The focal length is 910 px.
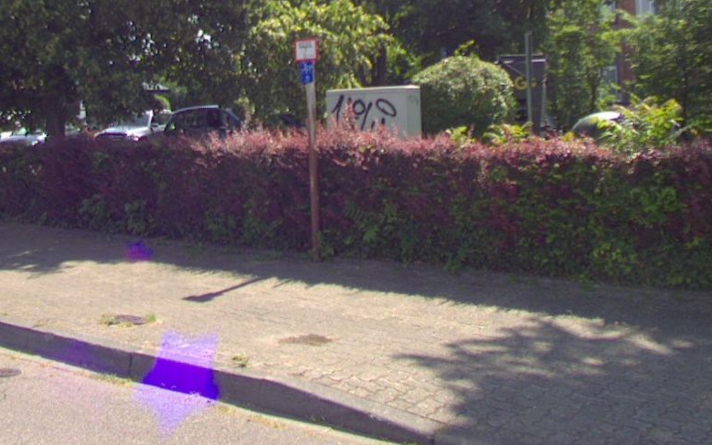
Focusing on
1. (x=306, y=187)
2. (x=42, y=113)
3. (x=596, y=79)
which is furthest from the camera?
(x=596, y=79)

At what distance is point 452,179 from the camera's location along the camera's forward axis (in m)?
7.95

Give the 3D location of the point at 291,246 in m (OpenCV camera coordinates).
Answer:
(-0.64, 0.22, 8.99)

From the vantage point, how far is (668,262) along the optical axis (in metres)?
7.25

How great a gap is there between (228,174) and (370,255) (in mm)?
1725

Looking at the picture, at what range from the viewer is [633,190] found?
23.9 ft

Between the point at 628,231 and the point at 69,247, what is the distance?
553 cm

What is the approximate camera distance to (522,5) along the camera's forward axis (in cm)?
2130

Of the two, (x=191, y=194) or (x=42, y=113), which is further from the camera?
(x=42, y=113)

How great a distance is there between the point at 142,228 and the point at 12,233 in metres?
2.05

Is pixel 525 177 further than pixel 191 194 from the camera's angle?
No

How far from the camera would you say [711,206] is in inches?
277

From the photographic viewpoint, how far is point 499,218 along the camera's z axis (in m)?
7.76

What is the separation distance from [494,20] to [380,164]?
1260cm

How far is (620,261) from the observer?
7.40m

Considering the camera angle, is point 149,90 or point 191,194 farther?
point 149,90

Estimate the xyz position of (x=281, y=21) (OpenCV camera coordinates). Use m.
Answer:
(-1.05, -2.80, 12.93)

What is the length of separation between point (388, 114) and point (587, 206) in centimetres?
351

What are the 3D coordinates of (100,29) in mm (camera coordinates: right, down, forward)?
(-3465, -2524, 11907)

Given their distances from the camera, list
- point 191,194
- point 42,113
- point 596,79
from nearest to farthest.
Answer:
point 191,194
point 42,113
point 596,79

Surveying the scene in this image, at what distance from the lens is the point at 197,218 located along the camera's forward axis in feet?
31.0

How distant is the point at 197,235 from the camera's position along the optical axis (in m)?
9.54

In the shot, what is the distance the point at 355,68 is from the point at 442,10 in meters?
8.96
